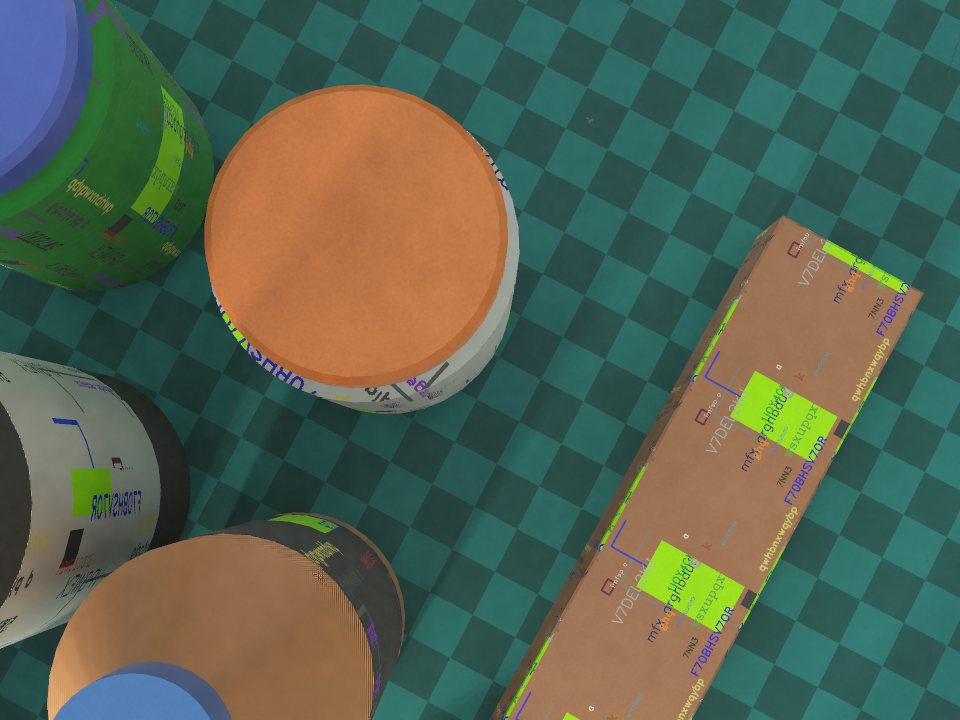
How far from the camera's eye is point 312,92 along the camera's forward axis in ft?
1.046

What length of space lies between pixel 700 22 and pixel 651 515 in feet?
0.533

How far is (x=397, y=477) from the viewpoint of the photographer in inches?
16.74

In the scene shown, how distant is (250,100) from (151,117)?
91 mm

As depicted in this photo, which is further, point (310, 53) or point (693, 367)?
point (310, 53)

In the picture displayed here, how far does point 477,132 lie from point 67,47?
0.167m

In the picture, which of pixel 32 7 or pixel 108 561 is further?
pixel 108 561

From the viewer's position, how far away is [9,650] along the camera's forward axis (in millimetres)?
422

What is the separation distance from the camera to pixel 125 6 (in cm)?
43.6

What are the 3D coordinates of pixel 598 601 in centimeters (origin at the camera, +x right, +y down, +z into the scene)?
(3.4, 6.9, 38.5)

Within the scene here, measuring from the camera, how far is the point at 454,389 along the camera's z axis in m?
0.398

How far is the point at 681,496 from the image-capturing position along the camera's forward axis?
387 mm

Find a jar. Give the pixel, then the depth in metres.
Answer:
(363, 248), 0.315 metres

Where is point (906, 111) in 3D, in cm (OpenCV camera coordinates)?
(13.7, -8.0, 43.3)

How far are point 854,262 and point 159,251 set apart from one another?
206mm

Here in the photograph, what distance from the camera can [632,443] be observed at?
0.426 meters

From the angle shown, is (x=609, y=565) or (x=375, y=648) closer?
(x=375, y=648)

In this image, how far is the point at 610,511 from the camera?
1.338 feet
